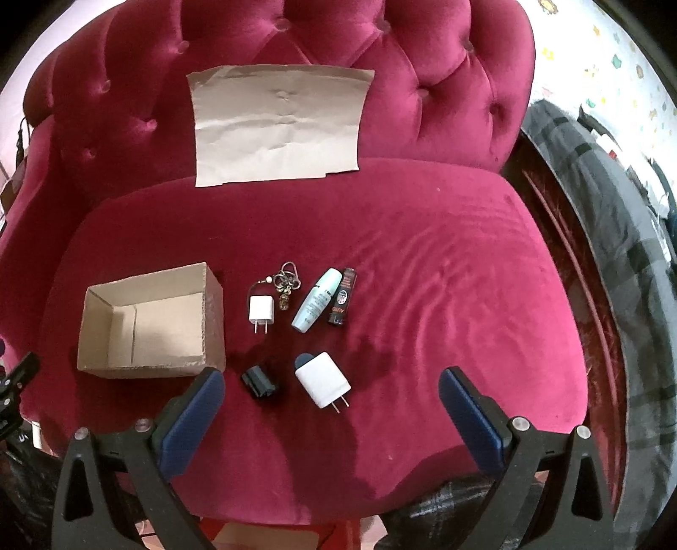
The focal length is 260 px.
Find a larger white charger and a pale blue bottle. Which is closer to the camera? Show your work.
Larger white charger: pixel (324, 381), depth ≈ 26.7 cm
Pale blue bottle: pixel (317, 305), depth ≈ 30.7 cm
Depths: 26.7 < 30.7
Closer to the camera: larger white charger
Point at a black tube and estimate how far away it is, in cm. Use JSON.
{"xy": [343, 303], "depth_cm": 32.1}
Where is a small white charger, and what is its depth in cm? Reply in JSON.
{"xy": [261, 309], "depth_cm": 29.9}
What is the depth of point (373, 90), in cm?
36.1
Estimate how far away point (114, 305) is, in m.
0.29
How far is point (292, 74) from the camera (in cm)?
29.8
